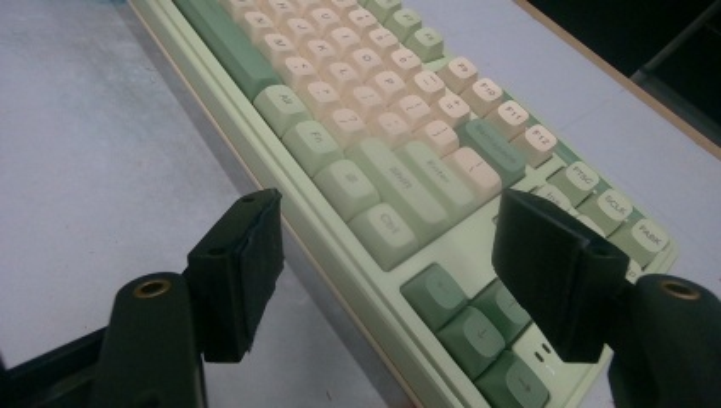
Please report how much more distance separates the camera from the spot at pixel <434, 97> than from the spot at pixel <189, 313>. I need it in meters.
about 0.125 m
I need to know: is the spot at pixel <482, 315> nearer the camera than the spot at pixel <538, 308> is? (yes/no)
no
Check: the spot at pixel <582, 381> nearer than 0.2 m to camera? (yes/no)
yes
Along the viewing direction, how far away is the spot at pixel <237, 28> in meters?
about 0.178 m
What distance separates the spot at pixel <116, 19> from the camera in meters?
about 0.196 m
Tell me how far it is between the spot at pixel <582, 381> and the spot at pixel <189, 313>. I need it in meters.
about 0.134 m
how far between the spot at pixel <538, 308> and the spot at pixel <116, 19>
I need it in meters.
about 0.238 m
